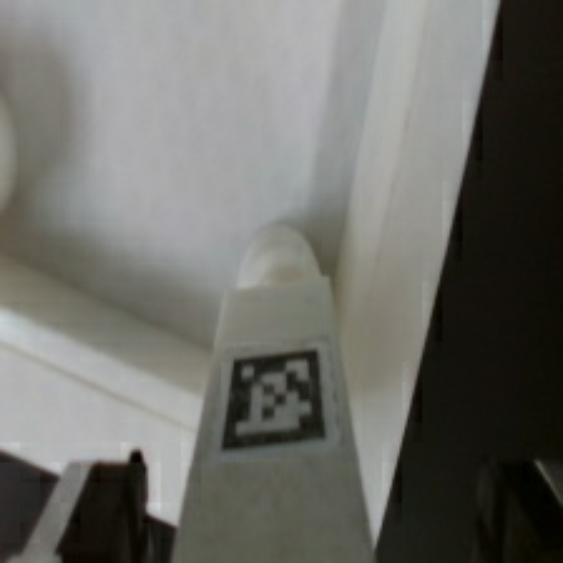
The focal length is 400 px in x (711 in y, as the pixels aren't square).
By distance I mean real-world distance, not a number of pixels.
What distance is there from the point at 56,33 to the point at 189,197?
0.054 m

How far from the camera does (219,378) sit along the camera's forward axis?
0.087 metres

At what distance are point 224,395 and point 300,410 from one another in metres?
0.016

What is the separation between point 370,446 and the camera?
0.135m

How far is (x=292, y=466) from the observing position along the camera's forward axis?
0.226ft

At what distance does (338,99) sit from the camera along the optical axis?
14.3 cm

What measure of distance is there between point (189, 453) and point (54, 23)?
95 mm

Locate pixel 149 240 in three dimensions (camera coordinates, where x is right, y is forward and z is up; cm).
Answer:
(-5.0, 14.7, 0.8)

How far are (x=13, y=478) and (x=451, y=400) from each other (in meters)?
0.177

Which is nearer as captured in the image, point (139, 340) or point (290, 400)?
point (290, 400)

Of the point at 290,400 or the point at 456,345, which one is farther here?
the point at 456,345

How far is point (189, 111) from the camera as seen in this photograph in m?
0.142

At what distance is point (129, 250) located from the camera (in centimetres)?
14.7

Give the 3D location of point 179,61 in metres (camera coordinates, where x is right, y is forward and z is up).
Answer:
(-0.037, 0.139, 0.042)

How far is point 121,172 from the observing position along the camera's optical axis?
0.144m

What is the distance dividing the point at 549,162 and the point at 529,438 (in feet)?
0.211

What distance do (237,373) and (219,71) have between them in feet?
0.248

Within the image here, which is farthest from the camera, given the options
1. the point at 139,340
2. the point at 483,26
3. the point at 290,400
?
the point at 139,340

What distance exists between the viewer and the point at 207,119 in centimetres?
14.2

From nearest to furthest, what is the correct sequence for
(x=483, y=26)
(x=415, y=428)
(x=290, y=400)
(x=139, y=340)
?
(x=290, y=400)
(x=483, y=26)
(x=139, y=340)
(x=415, y=428)

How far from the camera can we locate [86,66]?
5.45 inches

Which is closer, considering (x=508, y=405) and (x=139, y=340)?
(x=139, y=340)

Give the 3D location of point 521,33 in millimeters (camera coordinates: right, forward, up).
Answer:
(85, 144, 50)
